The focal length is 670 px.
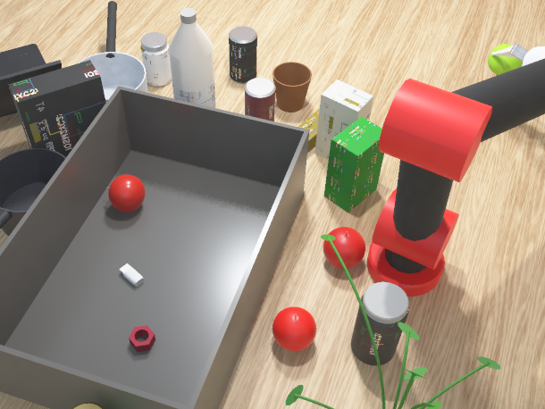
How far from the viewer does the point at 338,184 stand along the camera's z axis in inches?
52.91

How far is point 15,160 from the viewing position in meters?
1.339

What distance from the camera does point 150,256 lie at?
1282 millimetres

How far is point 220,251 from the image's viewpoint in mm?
1296

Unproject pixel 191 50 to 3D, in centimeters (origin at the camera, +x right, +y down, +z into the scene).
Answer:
(-15.7, -29.8, 130.8)

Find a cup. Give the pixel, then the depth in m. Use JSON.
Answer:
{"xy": [291, 76], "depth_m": 1.579}

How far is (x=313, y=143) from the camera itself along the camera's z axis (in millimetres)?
1482

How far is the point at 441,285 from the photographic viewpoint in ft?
4.140

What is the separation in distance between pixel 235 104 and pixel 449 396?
0.821 m

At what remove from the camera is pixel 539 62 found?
1061 mm

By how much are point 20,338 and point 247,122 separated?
576 millimetres

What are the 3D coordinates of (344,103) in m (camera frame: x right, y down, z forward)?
(0.143, -0.201, 1.346)

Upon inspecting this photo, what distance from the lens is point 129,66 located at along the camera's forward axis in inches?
61.86

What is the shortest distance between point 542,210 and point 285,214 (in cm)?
54.6
